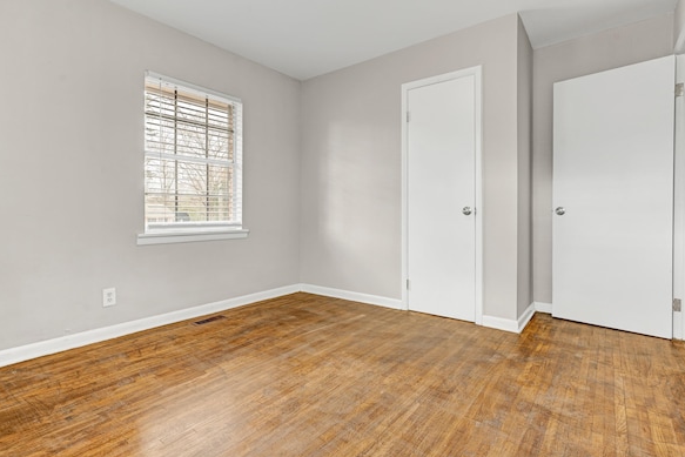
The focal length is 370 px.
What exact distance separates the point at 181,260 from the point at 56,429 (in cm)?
174

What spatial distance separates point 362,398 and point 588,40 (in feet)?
11.5

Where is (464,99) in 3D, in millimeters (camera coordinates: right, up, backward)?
(1062, 1122, -3129)

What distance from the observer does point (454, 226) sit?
10.6ft

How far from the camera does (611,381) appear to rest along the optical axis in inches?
79.6

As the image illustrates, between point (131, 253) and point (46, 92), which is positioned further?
point (131, 253)

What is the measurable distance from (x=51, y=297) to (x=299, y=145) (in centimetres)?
277

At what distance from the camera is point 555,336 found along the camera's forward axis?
2.78m

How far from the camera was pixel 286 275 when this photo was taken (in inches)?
169

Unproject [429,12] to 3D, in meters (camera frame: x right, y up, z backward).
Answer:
(0.69, 1.72, -2.86)

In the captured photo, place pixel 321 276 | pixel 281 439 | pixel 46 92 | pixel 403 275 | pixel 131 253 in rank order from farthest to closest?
pixel 321 276 → pixel 403 275 → pixel 131 253 → pixel 46 92 → pixel 281 439

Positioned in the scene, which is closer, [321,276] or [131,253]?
[131,253]

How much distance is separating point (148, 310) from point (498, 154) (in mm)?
3143

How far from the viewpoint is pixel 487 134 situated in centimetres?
302

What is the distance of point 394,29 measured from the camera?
10.4ft

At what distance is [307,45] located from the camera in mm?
3478

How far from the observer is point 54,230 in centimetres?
255

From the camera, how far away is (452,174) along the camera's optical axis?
10.6 feet

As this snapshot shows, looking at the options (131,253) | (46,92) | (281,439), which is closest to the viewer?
(281,439)

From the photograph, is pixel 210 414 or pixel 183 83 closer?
pixel 210 414

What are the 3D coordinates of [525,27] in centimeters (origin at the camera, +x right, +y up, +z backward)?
(157, 172, -305)

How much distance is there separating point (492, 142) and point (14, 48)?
339cm

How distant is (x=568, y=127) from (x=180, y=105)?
3.40m
